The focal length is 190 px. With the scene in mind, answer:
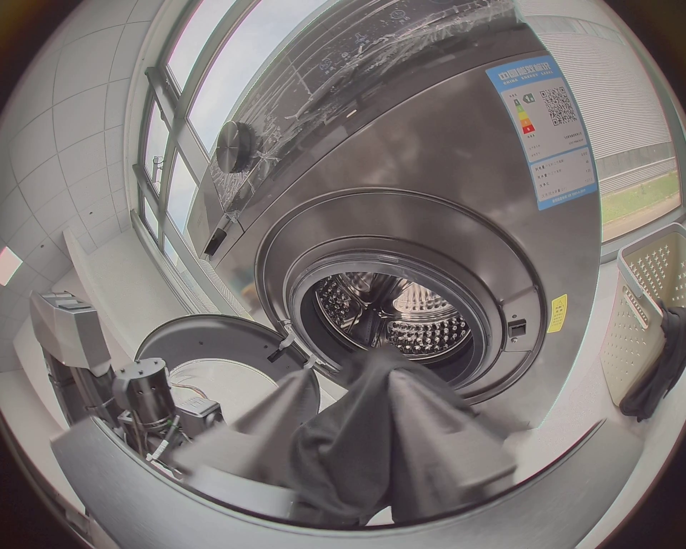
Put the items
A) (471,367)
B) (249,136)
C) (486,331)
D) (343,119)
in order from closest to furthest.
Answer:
1. (343,119)
2. (249,136)
3. (486,331)
4. (471,367)

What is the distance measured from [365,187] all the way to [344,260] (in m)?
0.09

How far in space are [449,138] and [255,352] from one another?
41.8 centimetres

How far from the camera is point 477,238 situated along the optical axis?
0.14 metres

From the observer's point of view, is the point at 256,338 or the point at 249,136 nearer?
the point at 249,136

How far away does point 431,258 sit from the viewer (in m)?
0.17

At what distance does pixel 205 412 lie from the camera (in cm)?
10.7

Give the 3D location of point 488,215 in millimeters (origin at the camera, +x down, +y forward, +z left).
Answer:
(-47, 120, -115)

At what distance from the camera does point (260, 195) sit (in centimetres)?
19.4

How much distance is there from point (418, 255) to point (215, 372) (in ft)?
1.27

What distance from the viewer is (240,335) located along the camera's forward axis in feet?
1.03

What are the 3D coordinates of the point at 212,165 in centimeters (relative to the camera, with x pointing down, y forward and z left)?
(-15.6, 20.9, 18.8)

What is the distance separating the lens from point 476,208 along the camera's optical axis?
0.400 feet

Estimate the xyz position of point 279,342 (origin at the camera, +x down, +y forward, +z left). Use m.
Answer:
(0.141, 0.360, 0.131)

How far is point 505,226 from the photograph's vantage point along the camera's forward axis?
11.7 cm

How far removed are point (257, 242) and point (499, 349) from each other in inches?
14.29

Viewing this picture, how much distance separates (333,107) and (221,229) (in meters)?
0.24

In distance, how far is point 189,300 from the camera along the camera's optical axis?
2.67 m

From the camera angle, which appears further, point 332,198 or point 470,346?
point 470,346

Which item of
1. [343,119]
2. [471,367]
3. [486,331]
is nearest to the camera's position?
[343,119]

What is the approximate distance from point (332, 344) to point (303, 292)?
0.18m

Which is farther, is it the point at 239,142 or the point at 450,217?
the point at 239,142

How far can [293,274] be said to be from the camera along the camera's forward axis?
0.27 metres
